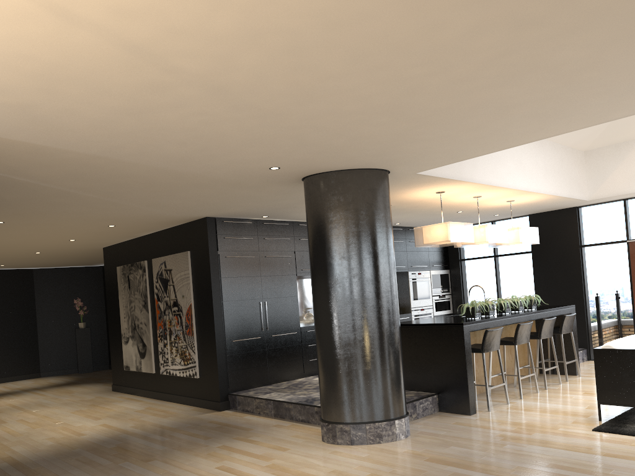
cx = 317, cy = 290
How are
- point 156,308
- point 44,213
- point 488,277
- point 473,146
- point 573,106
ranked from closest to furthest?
point 573,106, point 473,146, point 44,213, point 156,308, point 488,277

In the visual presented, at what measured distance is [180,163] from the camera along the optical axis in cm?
472

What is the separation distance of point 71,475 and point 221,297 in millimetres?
3236

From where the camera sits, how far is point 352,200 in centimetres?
544

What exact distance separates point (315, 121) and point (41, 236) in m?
6.18

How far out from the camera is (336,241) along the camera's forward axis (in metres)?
5.45

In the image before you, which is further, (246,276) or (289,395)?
(246,276)

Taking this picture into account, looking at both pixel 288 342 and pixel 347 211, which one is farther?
pixel 288 342

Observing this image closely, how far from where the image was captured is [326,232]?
549 cm

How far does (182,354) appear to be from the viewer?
8.30 metres

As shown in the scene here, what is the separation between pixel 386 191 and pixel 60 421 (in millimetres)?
5694

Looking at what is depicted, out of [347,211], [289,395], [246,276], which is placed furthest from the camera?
[246,276]

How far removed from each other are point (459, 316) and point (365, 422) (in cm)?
329

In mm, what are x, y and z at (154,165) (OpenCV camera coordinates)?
(-1414, -1079, 4736)

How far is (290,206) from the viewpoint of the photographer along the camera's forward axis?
7342mm

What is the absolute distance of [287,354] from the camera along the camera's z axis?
8499mm

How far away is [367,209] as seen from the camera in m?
5.46

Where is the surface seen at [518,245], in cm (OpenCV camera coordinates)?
(317, -70, 862)

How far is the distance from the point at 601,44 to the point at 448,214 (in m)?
6.50

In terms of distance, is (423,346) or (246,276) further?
(246,276)

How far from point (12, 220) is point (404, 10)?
20.1ft

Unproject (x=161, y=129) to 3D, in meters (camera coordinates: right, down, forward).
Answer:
(-1.08, -1.12, 3.78)

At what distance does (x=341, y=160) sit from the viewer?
5.05 meters
